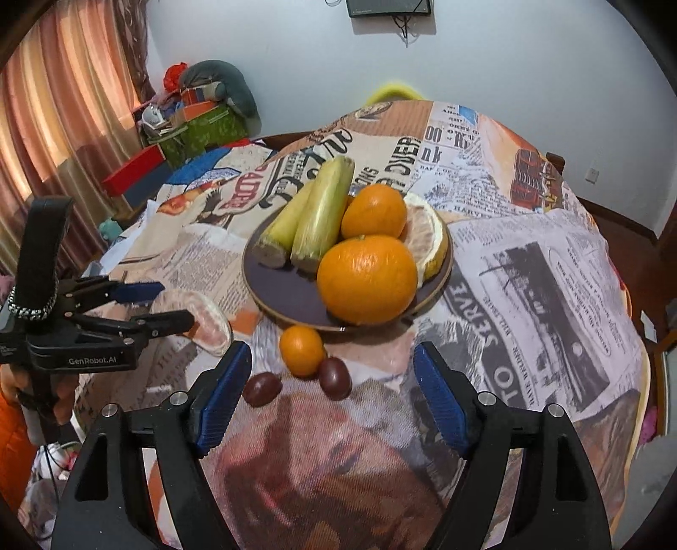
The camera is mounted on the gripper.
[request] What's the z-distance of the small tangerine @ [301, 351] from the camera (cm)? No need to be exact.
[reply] 16 centimeters
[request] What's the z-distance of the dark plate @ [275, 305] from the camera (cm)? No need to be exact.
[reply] 20 centimeters
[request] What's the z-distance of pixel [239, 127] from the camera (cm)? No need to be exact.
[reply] 143 centimeters
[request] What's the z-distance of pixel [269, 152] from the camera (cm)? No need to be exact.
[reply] 90 centimeters
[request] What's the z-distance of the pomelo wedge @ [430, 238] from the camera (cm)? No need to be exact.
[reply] 20 centimeters
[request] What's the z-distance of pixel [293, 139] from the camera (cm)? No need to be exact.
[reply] 86 centimeters
